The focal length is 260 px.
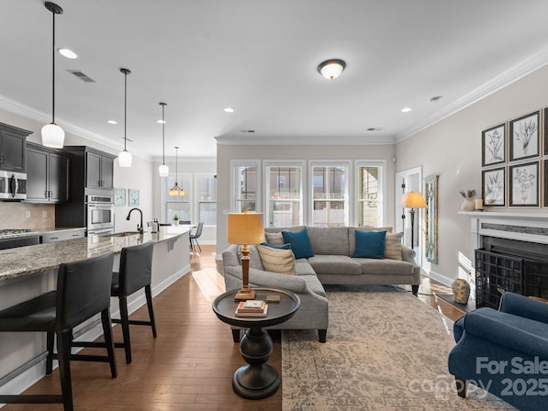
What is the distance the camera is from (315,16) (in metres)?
2.18

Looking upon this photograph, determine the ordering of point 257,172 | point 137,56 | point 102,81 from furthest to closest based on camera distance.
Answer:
point 257,172 > point 102,81 > point 137,56

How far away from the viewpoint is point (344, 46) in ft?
8.47

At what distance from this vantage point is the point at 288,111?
446 cm

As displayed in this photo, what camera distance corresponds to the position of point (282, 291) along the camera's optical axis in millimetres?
2247

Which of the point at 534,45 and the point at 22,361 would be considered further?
the point at 534,45

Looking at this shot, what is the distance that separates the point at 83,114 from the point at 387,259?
568 cm

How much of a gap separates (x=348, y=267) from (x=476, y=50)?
9.58 feet

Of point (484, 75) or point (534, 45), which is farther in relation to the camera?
point (484, 75)

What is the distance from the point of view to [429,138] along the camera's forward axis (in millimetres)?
4771

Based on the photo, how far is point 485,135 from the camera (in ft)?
11.4

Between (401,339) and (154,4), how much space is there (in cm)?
359

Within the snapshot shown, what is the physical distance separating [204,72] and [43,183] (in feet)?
11.6

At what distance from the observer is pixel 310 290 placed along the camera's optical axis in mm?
2614

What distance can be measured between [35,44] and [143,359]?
3147mm

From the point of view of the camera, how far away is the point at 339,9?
209cm

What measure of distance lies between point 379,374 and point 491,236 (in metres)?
2.45

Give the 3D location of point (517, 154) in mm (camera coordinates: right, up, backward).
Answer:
(2807, 586, -3003)

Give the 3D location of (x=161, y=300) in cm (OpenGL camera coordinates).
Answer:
(-155, -131, -363)

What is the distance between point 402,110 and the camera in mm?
4393

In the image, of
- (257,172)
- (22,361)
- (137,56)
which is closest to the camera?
(22,361)

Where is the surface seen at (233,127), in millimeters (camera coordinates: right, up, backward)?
(-830, 1593, -5430)

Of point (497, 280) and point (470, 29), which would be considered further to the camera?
point (497, 280)
